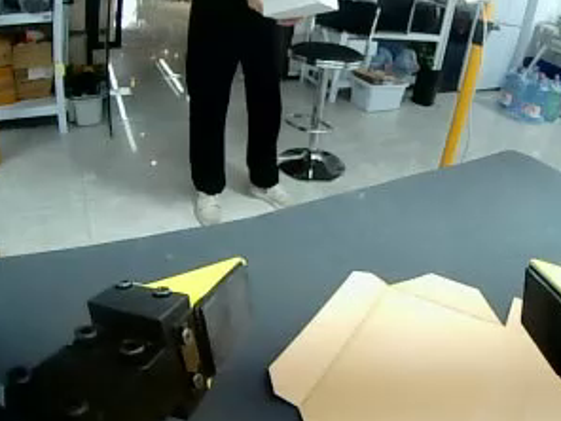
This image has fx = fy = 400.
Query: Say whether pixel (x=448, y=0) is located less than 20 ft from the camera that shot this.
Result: yep
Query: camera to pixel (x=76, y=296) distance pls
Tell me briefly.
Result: That's 1.2 ft.
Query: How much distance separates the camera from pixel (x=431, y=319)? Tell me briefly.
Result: 1.3 ft.
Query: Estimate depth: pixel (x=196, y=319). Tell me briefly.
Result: Close to 0.3 ft.
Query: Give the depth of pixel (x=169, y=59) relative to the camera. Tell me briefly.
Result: It's roughly 11.6 ft from the lens.
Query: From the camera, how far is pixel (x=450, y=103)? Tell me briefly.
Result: Close to 11.0 ft.
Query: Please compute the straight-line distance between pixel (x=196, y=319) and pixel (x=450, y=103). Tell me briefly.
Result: They're about 12.3 ft apart.
